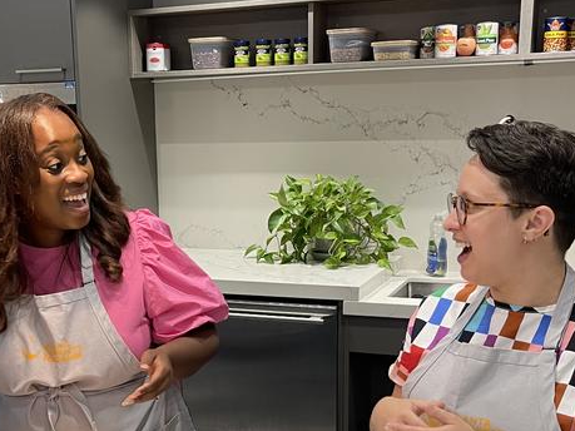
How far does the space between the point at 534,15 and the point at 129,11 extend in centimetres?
153

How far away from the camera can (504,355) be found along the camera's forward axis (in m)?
1.38

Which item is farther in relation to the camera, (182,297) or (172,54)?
(172,54)

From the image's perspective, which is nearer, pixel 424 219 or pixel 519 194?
pixel 519 194

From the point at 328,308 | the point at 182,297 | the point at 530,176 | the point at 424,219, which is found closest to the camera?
the point at 530,176

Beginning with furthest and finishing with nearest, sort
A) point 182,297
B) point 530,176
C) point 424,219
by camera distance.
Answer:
point 424,219, point 182,297, point 530,176

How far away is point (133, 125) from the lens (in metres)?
3.19

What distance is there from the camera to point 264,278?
2792 millimetres

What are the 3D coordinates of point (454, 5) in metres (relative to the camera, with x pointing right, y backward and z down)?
(0.62, -2.99, -0.79)

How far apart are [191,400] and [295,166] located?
1075mm

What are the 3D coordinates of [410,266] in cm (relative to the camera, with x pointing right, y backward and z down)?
(49, -325, 20)

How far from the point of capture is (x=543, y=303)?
1390mm

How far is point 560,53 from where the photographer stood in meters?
2.76

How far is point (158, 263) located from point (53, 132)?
361 mm

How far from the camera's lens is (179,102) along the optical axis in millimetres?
3354

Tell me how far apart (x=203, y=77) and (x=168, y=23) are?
358 millimetres

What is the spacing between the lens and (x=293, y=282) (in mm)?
2725

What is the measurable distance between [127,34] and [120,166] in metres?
0.54

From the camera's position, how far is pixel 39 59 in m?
2.78

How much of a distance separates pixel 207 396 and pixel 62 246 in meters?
1.38

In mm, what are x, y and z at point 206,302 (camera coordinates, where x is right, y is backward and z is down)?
(-177, -1647, 187)

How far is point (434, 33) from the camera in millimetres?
2888

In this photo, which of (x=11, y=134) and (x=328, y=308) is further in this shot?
(x=328, y=308)
